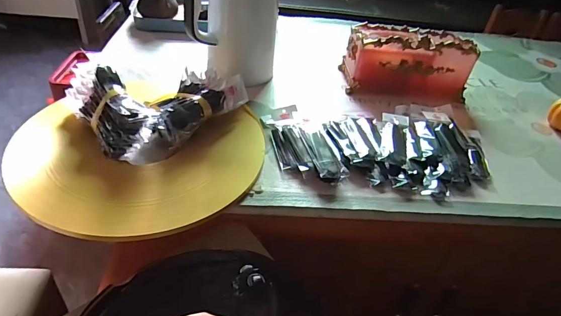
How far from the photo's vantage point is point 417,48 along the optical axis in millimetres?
765

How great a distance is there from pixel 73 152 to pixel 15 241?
680 millimetres

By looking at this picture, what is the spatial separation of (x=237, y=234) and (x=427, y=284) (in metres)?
0.384

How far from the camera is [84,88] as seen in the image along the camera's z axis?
60.1 centimetres

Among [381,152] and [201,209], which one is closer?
[201,209]

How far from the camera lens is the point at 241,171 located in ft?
1.880

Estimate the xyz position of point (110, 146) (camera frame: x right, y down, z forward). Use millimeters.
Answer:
(-248, -16, 541)

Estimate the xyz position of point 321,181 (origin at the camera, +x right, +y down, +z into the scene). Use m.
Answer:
(0.064, 0.037, 0.579)

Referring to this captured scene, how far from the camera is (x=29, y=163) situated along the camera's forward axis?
527mm

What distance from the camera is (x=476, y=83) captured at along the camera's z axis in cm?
93.0

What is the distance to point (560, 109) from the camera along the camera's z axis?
76.2cm

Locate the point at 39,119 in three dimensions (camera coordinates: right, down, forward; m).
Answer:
(-0.396, -0.063, 0.608)

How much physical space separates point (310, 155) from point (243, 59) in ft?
0.947

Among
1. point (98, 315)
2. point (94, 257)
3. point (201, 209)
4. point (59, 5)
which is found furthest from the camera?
point (59, 5)

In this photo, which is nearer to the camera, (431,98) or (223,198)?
(223,198)

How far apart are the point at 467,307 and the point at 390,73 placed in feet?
1.628

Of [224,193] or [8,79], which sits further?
[8,79]

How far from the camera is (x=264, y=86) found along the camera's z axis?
2.675ft

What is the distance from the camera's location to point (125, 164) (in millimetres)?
554

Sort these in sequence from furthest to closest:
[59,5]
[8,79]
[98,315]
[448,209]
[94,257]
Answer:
[59,5] > [8,79] > [94,257] > [448,209] > [98,315]

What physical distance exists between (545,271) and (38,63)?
2.174 m

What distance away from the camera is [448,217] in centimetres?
55.9

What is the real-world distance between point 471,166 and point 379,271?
0.239m
